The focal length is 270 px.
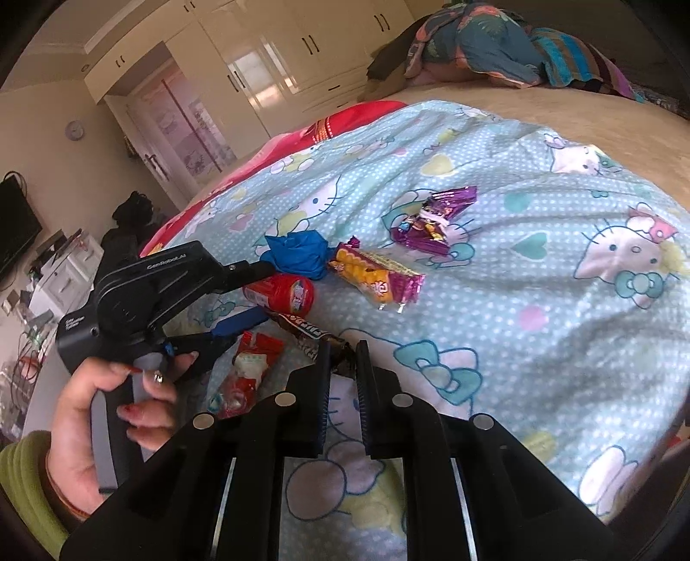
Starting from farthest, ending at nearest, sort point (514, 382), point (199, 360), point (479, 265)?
point (199, 360) → point (479, 265) → point (514, 382)

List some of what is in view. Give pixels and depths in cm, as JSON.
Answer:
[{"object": "brown chocolate wrapper", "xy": [310, 330], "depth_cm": 14.8}, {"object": "red-and-white wrapper", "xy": [248, 371], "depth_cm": 15.5}, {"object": "crumpled blue wrapper", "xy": [299, 252], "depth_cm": 19.1}, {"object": "orange snack pack", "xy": [373, 276], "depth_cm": 15.4}, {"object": "purple wrapper", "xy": [435, 220], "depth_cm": 20.3}]

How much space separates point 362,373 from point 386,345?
0.118 feet

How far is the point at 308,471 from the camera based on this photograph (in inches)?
4.05

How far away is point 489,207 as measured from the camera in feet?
0.604

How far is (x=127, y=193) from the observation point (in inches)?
65.17

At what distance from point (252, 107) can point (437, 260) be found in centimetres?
267.6

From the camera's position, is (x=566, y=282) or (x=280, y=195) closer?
(x=566, y=282)

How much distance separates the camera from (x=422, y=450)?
2.20 inches

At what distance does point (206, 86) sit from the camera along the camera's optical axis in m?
1.757

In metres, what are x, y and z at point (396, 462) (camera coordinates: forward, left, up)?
(0.099, -0.024, -0.081)

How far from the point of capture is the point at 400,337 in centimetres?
13.8

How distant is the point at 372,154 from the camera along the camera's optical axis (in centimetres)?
34.2

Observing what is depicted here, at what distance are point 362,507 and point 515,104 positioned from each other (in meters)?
0.761

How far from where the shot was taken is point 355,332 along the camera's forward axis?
14.0 centimetres

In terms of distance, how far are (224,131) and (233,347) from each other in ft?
8.818

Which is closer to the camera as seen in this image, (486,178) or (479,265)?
(479,265)

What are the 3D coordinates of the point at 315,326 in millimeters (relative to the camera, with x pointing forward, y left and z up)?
(158, 17, -26)
